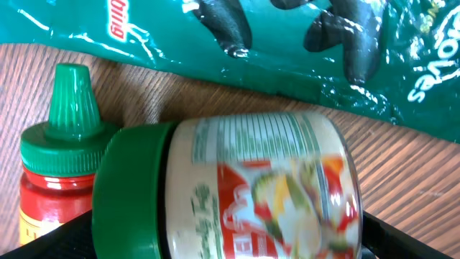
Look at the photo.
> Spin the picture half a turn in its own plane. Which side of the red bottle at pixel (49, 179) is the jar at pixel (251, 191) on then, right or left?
left
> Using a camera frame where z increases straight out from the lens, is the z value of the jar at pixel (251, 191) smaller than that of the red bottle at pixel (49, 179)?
yes
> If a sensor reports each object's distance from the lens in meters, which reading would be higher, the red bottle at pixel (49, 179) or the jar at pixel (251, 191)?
the red bottle
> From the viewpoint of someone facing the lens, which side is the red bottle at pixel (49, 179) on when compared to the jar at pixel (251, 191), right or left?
right
